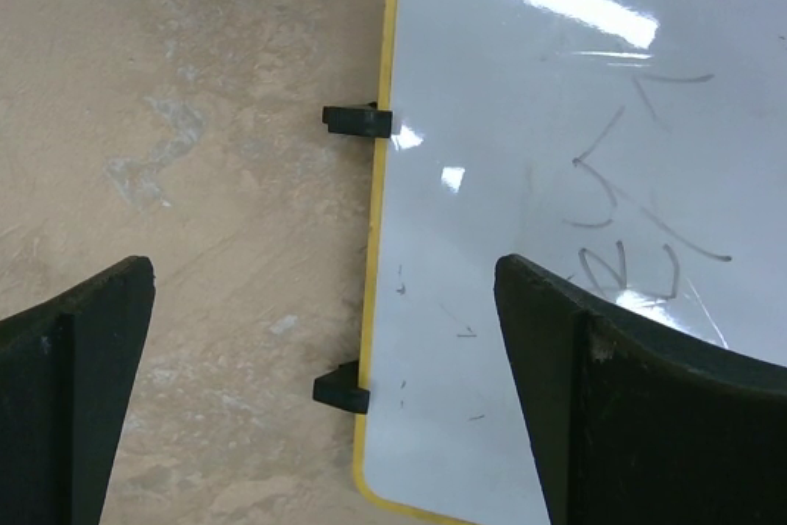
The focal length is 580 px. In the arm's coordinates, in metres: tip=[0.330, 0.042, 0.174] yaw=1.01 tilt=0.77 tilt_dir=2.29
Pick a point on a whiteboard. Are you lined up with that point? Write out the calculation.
Whiteboard: at (587, 102)
Where the gripper would land, going straight down: (244, 185)
Gap right in the picture ≈ 0.145 m
Gap up in the picture ≈ 0.042 m
Picture right, in the arm's axes = (cos(yaw), sin(yaw)) = (cos(1.01), sin(1.01)) = (0.532, 0.847)
Picture up, in the arm's axes = (-sin(yaw), cos(yaw)) = (-0.847, 0.532)
Move = gap right × picture right + gap up × picture up = 0.145 × (0.532, 0.847) + 0.042 × (-0.847, 0.532) = (0.042, 0.145) m
New position = tip + move = (0.330, 0.042) + (0.042, 0.145) = (0.372, 0.187) m
Distance to move = √(0.042² + 0.145²) = 0.151 m
Lined up (within 0.02 m)? 0.151 ≥ 0.02, so no
